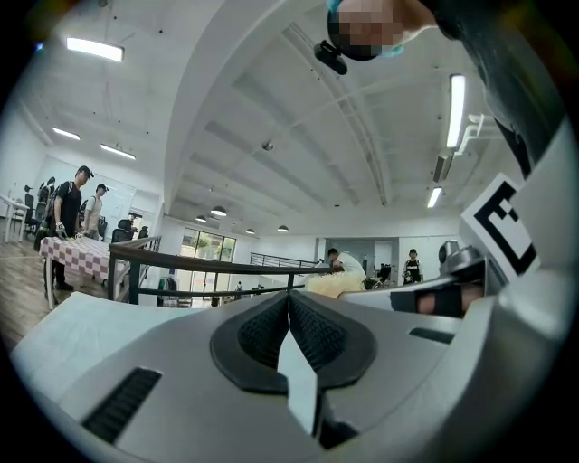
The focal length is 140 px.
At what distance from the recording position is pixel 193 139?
8.879 feet

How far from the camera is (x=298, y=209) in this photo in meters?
6.413

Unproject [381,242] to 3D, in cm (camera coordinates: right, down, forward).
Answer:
(364.2, 62.3, 473.5)

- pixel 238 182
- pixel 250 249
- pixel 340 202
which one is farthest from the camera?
pixel 250 249

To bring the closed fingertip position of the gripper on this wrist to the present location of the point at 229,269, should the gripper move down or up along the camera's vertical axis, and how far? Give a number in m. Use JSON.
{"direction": "down", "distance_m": 0.270}

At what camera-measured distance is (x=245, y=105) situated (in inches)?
79.30

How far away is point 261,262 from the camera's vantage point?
6431 mm

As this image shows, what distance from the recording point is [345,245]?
5341 millimetres

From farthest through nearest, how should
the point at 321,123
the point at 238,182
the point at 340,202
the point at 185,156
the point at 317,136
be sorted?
the point at 340,202 > the point at 238,182 > the point at 185,156 > the point at 317,136 > the point at 321,123

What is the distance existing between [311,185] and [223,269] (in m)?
4.444

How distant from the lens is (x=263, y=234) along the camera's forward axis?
7211mm

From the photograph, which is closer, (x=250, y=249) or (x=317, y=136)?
(x=317, y=136)

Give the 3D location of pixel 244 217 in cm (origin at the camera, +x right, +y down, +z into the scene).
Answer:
(-233.2, -50.9, 706.7)

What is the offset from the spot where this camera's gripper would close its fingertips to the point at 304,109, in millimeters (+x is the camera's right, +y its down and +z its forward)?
(285, -2209, 1932)

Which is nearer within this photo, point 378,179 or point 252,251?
point 378,179

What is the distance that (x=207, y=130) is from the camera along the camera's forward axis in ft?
8.095

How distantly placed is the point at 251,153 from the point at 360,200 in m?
4.495

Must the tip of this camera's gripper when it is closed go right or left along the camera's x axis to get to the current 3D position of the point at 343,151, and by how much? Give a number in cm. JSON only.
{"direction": "right", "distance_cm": 130.0}

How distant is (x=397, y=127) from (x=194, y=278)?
891.9cm

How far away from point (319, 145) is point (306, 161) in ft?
2.394

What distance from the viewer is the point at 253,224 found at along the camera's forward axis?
696.9cm

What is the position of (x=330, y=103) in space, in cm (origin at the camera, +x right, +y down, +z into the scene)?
(56.7, -166.4, 141.6)

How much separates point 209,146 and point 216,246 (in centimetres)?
454.6

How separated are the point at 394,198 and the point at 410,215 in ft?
2.825

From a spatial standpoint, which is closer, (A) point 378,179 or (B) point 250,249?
(A) point 378,179

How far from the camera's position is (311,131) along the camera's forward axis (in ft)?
8.243

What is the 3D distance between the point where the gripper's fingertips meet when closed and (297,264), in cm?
587.9
